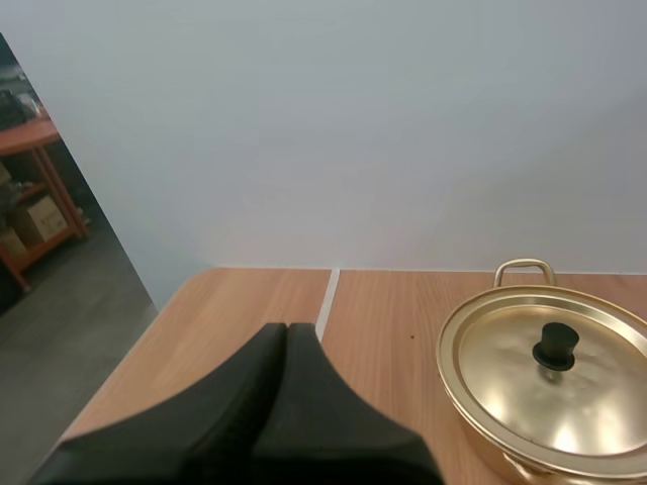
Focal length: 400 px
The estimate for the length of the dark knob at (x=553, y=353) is 3cm.
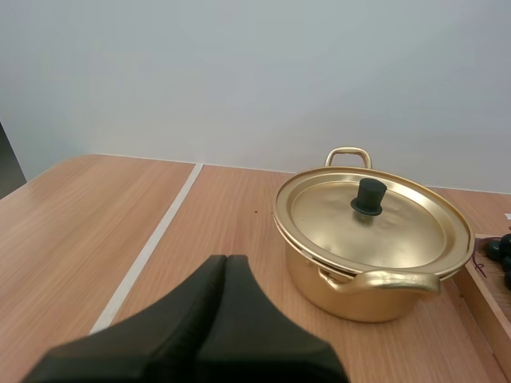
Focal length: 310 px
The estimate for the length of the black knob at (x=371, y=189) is 3cm.
